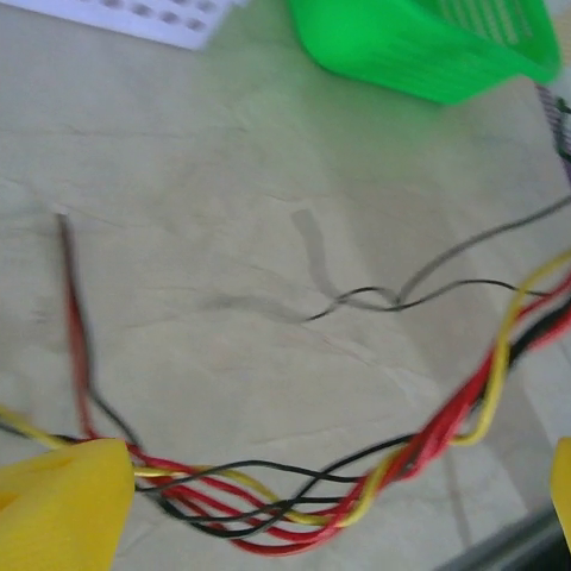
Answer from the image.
Which way should the gripper drift, left or right, to steer clear of the green basket at pixel (437, 50)?
left
To centre the green basket at pixel (437, 50) in the photo, should the green basket at pixel (437, 50) be slid right or left, as seen from the camera?
left
